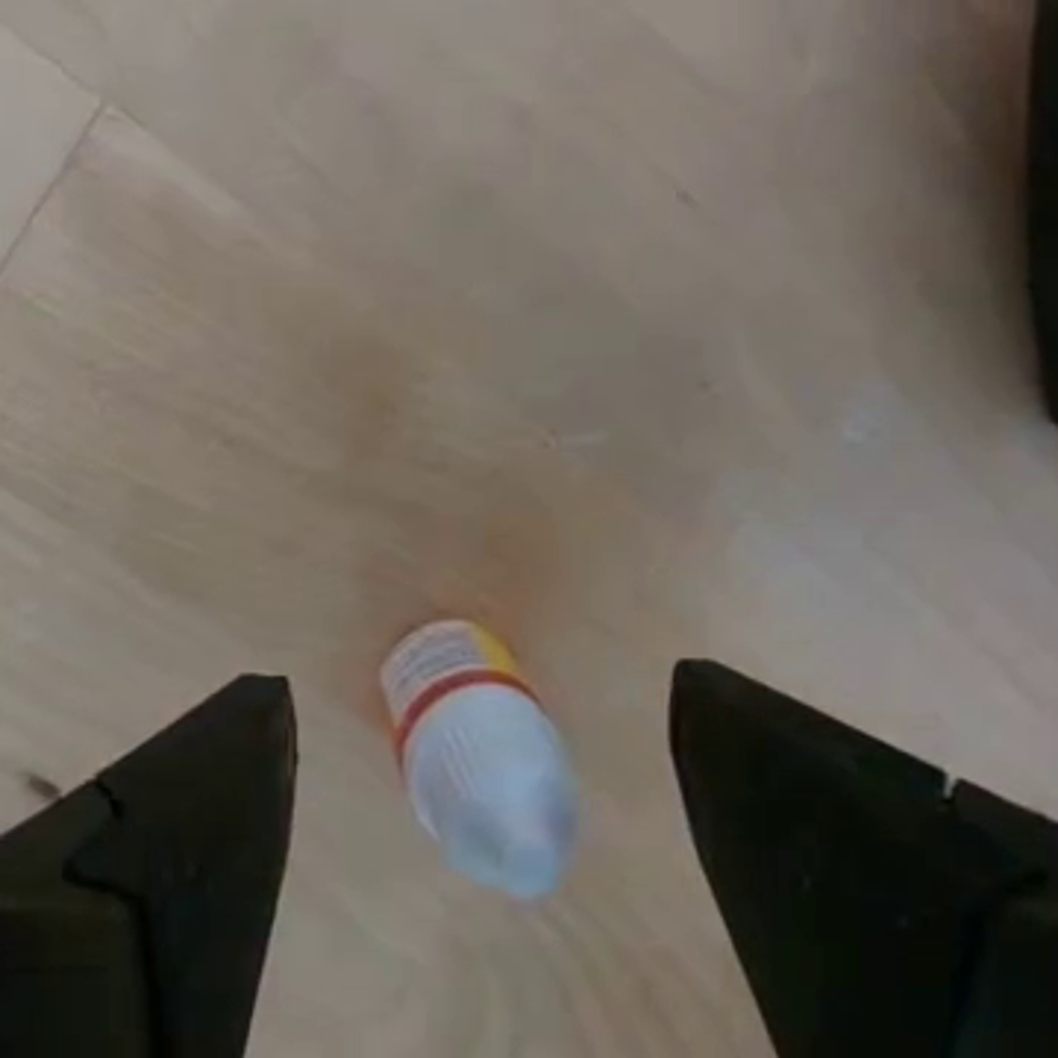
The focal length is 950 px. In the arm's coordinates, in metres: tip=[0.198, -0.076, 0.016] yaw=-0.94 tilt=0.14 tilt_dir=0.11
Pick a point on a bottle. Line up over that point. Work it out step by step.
Bottle: pixel (480, 739)
Spot straight below the gripper: (481, 681)
Error right in the picture ≈ -0.001 m
Error up in the picture ≈ -0.004 m
Picture right, in the arm's axes = (cos(yaw), sin(yaw)) = (cos(-0.94), sin(-0.94)) = (0.590, -0.808)
Picture up, in the arm's axes = (-sin(yaw), cos(yaw)) = (0.808, 0.590)
Move = error right × picture right + error up × picture up = -0.001 × (0.590, -0.808) + (-0.004) × (0.808, 0.590) = (-0.004, -0.002) m
Goal = tip + move = (0.198, -0.076) + (-0.004, -0.002) = (0.194, -0.078) m
Length of the move = √((-0.004)² + (-0.002)²) = 0.004 m
Lined up before the move (within 0.02 m)? 0.004 < 0.02, so yes
